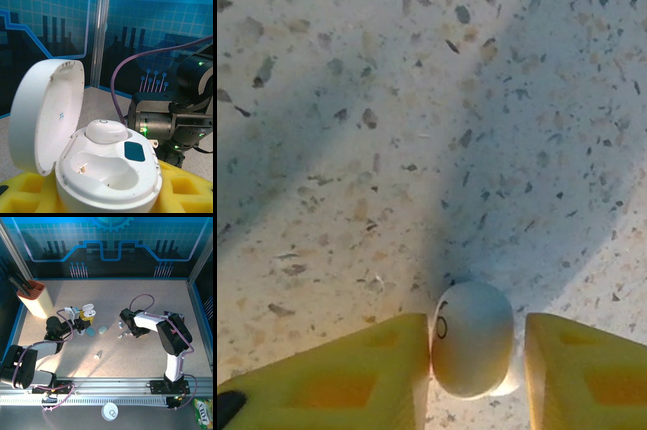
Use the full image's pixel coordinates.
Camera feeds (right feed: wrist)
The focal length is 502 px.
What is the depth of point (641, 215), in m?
0.12
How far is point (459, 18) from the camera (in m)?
0.09
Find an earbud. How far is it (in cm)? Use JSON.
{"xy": [470, 339], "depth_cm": 8.7}
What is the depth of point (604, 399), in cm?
7.0
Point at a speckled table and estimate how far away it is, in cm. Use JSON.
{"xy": [316, 35], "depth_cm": 7.6}
